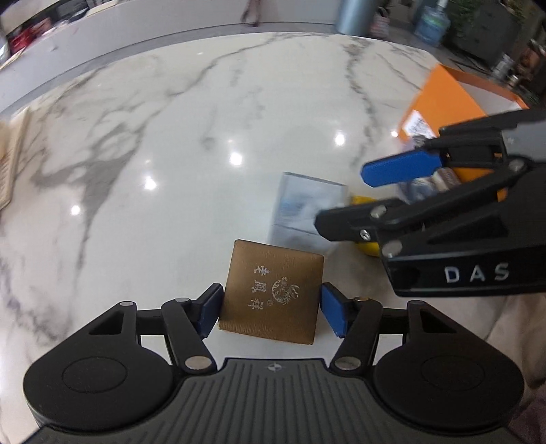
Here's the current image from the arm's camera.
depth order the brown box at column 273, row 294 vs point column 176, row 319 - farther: The brown box at column 273, row 294
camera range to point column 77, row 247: 18.8 cm
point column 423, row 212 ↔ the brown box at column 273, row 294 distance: 9.1 cm
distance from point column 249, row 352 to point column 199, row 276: 7.1 cm
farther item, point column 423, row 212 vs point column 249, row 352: Point column 249, row 352
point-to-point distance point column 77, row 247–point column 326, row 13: 195.4 cm
